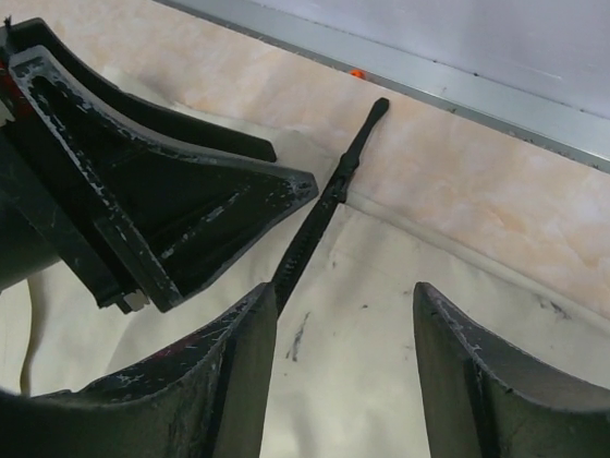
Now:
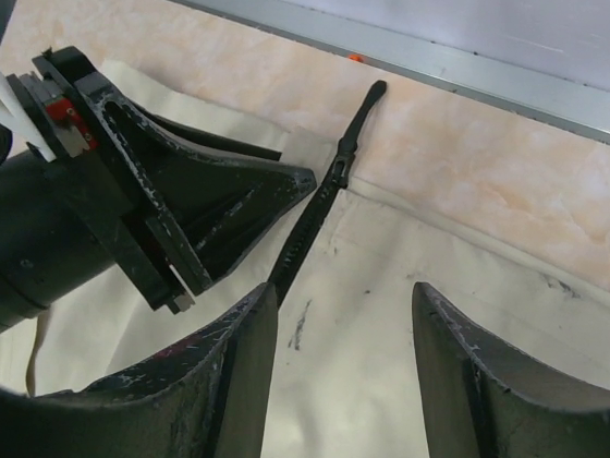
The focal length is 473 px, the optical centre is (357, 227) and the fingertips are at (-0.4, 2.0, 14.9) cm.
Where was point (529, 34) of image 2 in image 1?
[529, 60]
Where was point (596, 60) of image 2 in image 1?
[593, 88]
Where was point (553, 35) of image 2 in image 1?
[552, 63]
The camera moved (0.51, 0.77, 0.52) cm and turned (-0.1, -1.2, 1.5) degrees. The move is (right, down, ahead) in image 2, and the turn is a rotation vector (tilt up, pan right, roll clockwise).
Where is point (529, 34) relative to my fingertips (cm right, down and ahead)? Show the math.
Same point in image 1: (529, 60)
Lens distortion: small
Corrected for the turn = (529, 60) rotated by (0.1, 1.2, -1.5) degrees = (536, 53)
Disparity in y = 53 - 34 = 19 px
Pixels from centre = 53 - 227 = -174 px
Depth = (focal length * move down - pixels from centre * move ahead) / disparity = (473 * 0.77 - (-174) * 0.52) / 19 = (364.21 - (-90.48)) / 19 = 454.69 / 19 = 23.9 cm
Right of the camera: about 8.8 cm
Down from the camera: about -9.9 cm
Offset = (right, down, depth) - fingertips = (8.8, -9.9, 23.9) - (-0.4, 2.0, 14.9) = (9.2, -11.9, 9.0) cm
Would closing now pinch that exact spot? no
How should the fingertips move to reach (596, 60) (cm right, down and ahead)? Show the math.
Same point in image 1: (593, 88)
Lens distortion: small
Corrected for the turn = (593, 88) rotated by (0.1, 1.2, -1.5) degrees = (602, 79)
Disparity in y = 79 - 60 = 19 px
Pixels from centre = 79 - 227 = -148 px
Depth = (focal length * move down - pixels from centre * move ahead) / disparity = (473 * 0.77 - (-148) * 0.52) / 19 = (364.21 - (-76.96)) / 19 = 441.17 / 19 = 23.2 cm
Right of the camera: about 11.9 cm
Down from the camera: about -8.3 cm
Offset = (right, down, depth) - fingertips = (11.9, -8.3, 23.2) - (-0.4, 2.0, 14.9) = (12.3, -10.3, 8.3) cm
Would closing now pinch that exact spot? no
